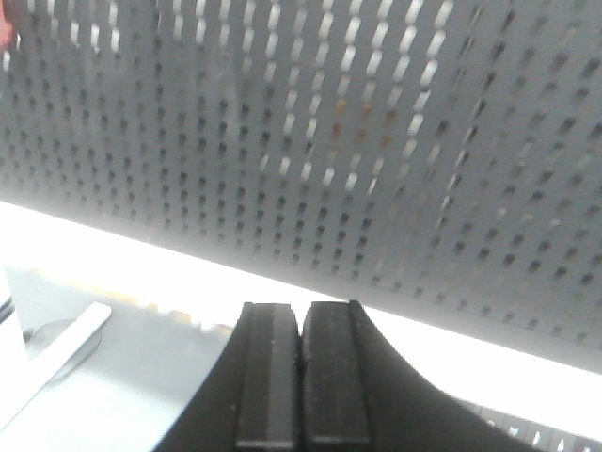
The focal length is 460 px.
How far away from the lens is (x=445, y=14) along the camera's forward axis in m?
0.252

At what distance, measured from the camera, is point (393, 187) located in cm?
30.9

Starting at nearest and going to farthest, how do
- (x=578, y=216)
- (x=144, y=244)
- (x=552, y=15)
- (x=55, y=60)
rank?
1. (x=552, y=15)
2. (x=578, y=216)
3. (x=55, y=60)
4. (x=144, y=244)

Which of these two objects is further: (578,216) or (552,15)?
(578,216)

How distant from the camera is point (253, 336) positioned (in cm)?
9.5

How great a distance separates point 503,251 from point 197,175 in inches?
8.84

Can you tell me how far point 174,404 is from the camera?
3.975 ft

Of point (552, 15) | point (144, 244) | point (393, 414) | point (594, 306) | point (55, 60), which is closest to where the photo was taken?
point (393, 414)

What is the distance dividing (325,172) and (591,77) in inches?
6.27

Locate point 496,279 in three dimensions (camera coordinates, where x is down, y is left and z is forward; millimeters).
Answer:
(47, -135, 323)

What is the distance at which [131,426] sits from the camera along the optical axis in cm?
114.8

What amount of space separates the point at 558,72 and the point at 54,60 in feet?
1.092

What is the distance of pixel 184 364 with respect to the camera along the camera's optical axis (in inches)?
51.93

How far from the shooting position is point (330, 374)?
84mm

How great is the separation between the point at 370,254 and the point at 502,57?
0.157 meters

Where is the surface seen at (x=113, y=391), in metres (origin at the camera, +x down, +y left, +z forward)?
(0.468, 0.487, 1.223)

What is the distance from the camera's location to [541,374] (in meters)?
0.337

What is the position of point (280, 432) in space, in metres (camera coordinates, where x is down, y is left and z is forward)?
(0.033, 0.003, 0.070)

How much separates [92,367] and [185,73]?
47.08 inches

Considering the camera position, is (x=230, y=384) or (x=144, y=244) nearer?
(x=230, y=384)

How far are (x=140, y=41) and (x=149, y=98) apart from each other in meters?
0.039

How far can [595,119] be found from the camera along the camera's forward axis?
25.5 centimetres

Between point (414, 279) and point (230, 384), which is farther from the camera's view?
point (414, 279)
